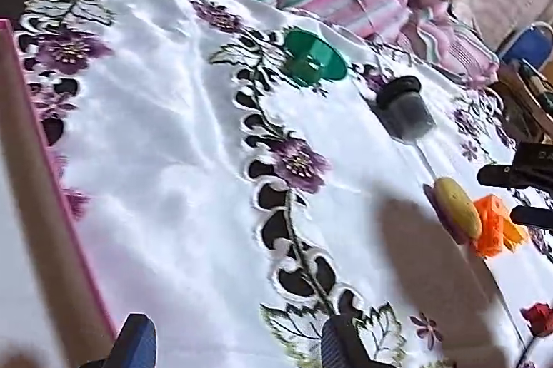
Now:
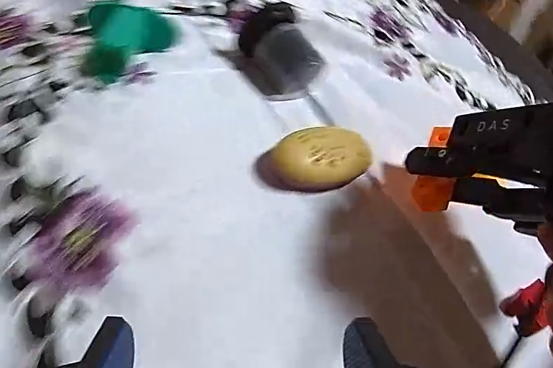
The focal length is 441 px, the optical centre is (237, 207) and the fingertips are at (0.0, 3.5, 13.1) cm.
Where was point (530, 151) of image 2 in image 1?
out of view
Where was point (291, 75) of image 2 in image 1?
[411, 128]
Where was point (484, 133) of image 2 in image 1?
[544, 161]
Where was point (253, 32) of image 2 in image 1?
[391, 91]
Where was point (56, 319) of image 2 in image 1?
[288, 198]
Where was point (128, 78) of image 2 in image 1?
[313, 88]
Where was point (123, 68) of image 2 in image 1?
[313, 79]
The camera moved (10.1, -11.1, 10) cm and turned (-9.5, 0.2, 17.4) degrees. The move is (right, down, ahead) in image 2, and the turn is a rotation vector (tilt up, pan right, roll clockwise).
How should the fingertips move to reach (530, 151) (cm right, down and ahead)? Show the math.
In image 1: out of view, so can't triangulate
Depth by eye: about 16.3 cm
Right of the camera: about 13.0 cm
Down from the camera: about -2.5 cm
From the fingertips = (right, down, depth) - fingertips = (13.0, -2.5, 16.3) - (0.0, 3.5, 13.1) = (13.0, -6.0, 3.2) cm
Between the fingers? no
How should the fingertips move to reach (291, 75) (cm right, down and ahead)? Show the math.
In image 1: (411, 128)
Lens distortion: too large to triangulate
Depth by eye: about 31.5 cm
Right of the camera: about 4.0 cm
Down from the camera: about -9.8 cm
From the fingertips = (right, down, depth) - fingertips = (4.0, -9.8, 31.5) - (0.0, 3.5, 13.1) = (4.0, -13.3, 18.4) cm
Between the fingers? no
